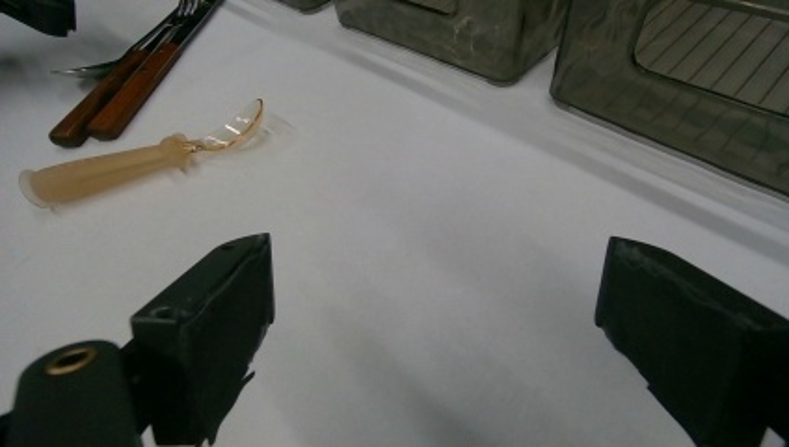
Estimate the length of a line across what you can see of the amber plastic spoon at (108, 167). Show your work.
Actual span ≈ 12.4 cm
Edge pixels: (25, 194), (261, 120)
Span in the image = √((261 - 25)² + (194 - 120)²) = 247 px
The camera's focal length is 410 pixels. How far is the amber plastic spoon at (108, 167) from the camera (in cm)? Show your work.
Depth = focal length · actual span / span in the image = 410 · 12.4 / 247 = 20.6 cm
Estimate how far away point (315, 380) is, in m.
0.14
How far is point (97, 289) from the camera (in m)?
0.18
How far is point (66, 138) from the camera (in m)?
0.24
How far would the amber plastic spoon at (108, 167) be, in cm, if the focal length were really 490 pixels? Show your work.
Depth = focal length · actual span / span in the image = 490 · 12.4 / 247 = 24.6 cm
